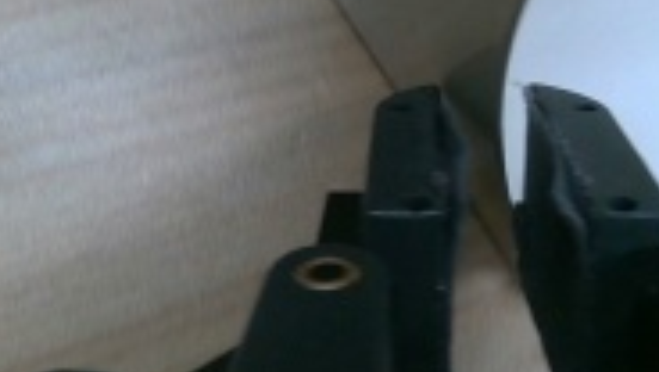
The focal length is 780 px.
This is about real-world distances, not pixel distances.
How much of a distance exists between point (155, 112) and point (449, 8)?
52mm

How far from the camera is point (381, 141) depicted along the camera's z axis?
85 mm

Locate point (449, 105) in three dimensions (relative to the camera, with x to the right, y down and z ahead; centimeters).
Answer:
(1.5, -1.0, 9.5)

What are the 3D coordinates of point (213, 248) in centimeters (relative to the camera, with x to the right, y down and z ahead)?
(-1.6, 0.9, 11.6)

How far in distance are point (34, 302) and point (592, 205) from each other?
0.077m

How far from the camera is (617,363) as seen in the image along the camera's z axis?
7.6 centimetres

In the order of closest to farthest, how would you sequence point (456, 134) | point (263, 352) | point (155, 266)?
point (263, 352)
point (456, 134)
point (155, 266)

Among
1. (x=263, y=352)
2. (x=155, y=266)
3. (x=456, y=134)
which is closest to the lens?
(x=263, y=352)

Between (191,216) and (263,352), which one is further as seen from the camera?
(191,216)

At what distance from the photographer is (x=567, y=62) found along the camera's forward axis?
0.121 metres

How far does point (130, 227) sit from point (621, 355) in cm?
7.0

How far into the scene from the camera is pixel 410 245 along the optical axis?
0.075m

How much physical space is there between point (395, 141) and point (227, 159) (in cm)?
4.1

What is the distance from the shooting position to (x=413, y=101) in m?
0.092

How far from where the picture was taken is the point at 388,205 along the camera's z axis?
0.075 m

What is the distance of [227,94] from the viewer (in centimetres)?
12.2

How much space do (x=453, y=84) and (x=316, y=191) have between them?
0.034m

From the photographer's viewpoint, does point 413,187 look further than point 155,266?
No

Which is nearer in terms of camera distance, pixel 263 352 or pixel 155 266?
pixel 263 352

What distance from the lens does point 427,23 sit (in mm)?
93

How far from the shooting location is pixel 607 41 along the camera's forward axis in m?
0.123

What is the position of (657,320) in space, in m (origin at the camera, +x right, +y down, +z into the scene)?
(0.030, 0.012, 0.070)
